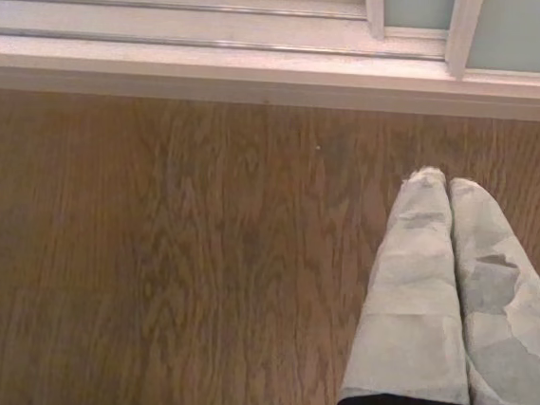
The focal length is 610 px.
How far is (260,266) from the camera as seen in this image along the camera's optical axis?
0.677 metres

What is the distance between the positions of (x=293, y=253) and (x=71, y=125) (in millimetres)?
297

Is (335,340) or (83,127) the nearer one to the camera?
(335,340)

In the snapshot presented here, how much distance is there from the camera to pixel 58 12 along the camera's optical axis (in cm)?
70.3

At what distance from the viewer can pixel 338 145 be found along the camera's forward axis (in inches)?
27.40

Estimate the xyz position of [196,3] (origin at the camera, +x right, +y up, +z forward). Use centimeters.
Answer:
(-7.4, 21.2, 67.9)

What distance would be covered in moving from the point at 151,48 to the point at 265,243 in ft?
0.781

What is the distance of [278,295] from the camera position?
0.666m

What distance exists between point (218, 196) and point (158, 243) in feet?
0.273

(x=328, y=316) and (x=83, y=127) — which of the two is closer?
(x=328, y=316)

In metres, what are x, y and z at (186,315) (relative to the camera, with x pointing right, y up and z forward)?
(-0.087, -0.122, 0.676)

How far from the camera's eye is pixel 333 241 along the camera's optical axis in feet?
2.201

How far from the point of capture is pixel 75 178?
2.405ft

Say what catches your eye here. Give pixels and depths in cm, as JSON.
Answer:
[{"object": "wood floor", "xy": [61, 283], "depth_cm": 70.6}]

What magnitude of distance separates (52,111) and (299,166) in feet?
0.960

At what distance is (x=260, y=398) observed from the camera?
642 millimetres

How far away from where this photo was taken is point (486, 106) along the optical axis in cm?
65.5
